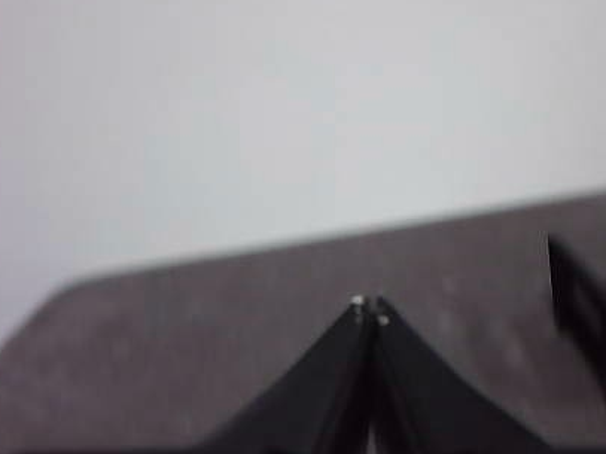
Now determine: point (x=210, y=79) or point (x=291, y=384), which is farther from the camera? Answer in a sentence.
Of point (x=210, y=79) and point (x=291, y=384), the one with the larger depth is point (x=210, y=79).
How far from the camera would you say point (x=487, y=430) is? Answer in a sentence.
The camera is separated from point (x=487, y=430) by 3.2 inches.
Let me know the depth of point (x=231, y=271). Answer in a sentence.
The depth of point (x=231, y=271) is 31.1 inches.
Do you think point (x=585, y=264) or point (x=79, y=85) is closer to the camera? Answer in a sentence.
Out of point (x=585, y=264) and point (x=79, y=85), closest to the camera is point (x=585, y=264).
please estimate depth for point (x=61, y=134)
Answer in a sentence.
Along the camera's viewing axis, point (x=61, y=134) is 31.9 inches out.
